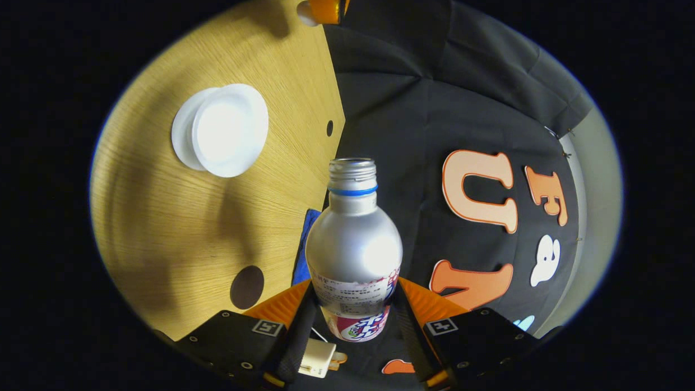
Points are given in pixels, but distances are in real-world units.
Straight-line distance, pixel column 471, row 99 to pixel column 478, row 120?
0.106 m.
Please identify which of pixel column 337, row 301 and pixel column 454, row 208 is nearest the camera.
Pixel column 337, row 301.
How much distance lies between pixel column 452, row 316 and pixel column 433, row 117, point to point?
0.580 m.
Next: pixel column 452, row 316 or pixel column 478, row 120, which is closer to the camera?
Pixel column 452, row 316.
